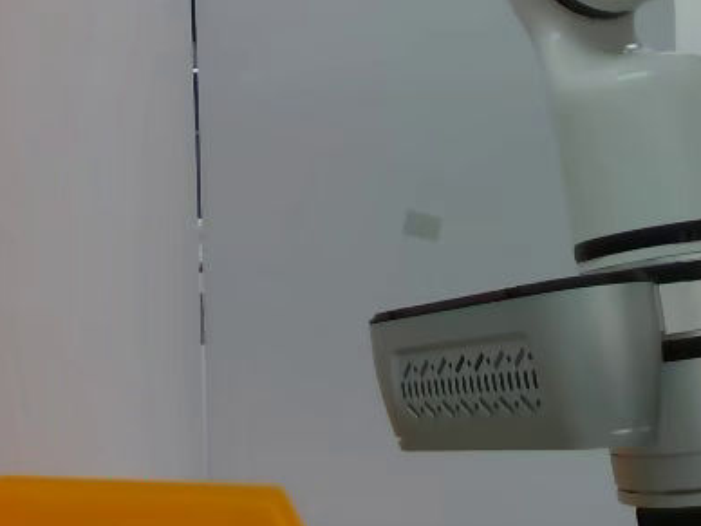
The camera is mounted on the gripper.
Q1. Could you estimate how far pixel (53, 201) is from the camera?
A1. 77 centimeters

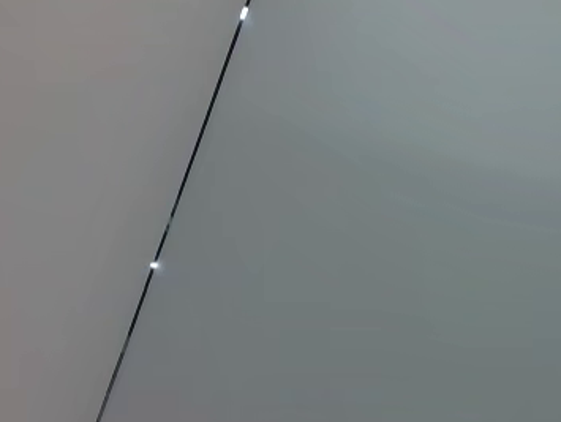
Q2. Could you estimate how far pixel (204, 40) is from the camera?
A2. 92 centimeters

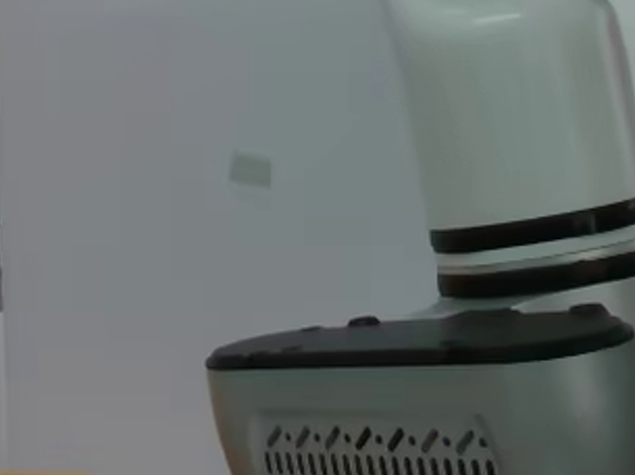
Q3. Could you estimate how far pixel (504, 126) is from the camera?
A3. 38 centimeters

